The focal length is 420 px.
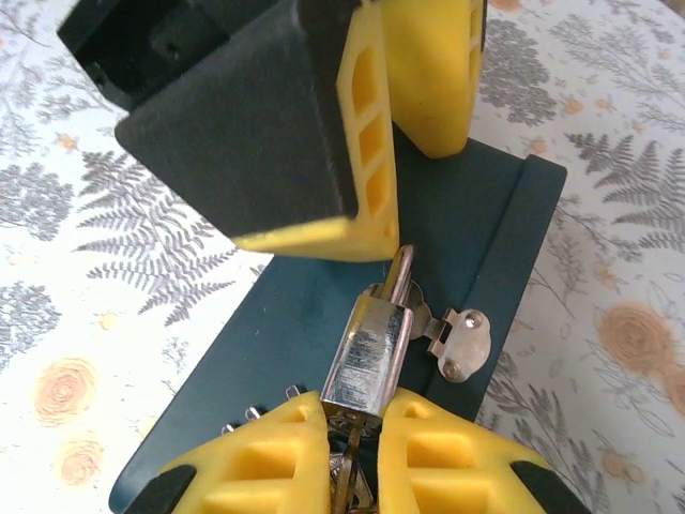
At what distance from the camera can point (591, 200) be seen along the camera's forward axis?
0.301 m

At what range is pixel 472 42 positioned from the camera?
131 millimetres

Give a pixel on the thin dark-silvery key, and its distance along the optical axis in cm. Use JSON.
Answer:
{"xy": [348, 481], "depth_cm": 8.0}

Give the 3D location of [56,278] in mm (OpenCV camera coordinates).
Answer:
(-184, 14, 262)

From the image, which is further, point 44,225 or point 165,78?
point 44,225

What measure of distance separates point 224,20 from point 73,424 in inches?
9.55

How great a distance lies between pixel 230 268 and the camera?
0.269m

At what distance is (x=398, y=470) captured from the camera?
2.43 inches

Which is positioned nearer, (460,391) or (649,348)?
(460,391)

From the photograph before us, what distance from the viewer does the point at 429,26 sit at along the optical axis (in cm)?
12.5

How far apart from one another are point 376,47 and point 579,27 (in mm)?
419

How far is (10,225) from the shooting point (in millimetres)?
278

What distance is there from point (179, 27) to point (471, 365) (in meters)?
0.104

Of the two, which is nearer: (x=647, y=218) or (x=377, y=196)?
(x=377, y=196)

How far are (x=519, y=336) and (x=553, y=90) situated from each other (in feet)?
0.732

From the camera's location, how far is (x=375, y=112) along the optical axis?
0.080 metres

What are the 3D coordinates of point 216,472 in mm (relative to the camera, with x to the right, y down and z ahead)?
(-19, 32, 62)

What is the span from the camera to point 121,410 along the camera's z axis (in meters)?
0.229
